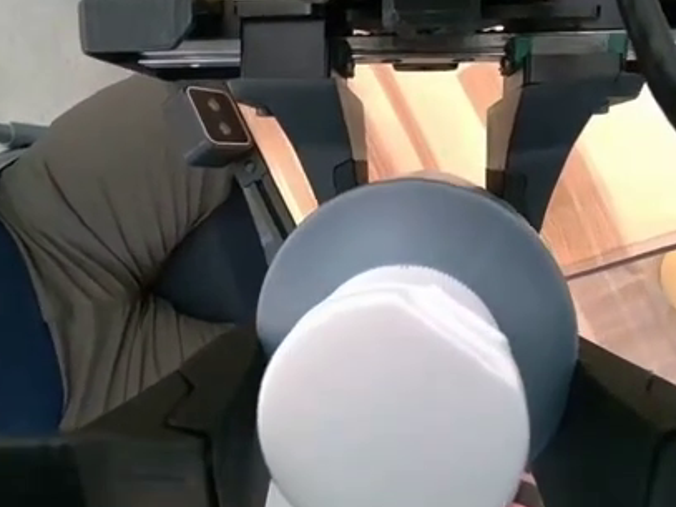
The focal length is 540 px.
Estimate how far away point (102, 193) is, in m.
0.51
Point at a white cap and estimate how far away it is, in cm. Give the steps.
Position in the image: (394, 409)
Edges: (259, 398), (524, 398)
Apparent size = 524 - 259 = 265 px
Real size: about 3.2 cm
Distance = focal length * real size / apparent size = 540 * 3.2 / 265 = 6.5 cm
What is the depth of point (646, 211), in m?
0.29
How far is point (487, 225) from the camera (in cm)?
8.0
